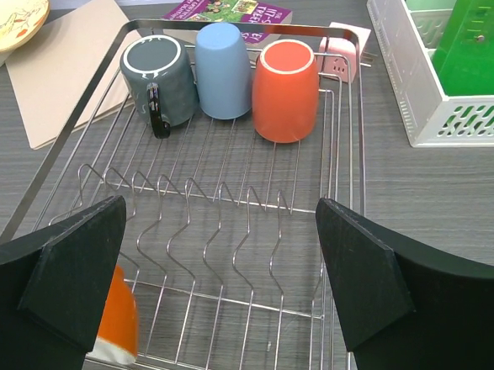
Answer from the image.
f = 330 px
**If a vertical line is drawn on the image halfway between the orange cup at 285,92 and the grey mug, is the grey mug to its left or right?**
left

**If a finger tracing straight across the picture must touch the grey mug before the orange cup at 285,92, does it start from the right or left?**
left

